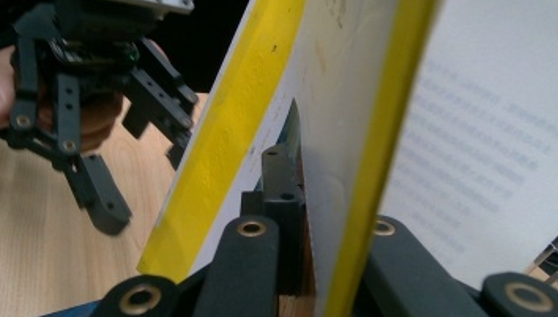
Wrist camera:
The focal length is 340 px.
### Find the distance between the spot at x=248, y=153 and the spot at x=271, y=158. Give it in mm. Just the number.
62

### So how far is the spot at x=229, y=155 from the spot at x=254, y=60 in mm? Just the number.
47

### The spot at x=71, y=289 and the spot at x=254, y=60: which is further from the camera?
spot at x=71, y=289

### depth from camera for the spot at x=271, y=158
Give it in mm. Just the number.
103

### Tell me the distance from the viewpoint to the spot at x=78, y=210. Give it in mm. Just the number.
300

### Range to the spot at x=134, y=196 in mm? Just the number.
336

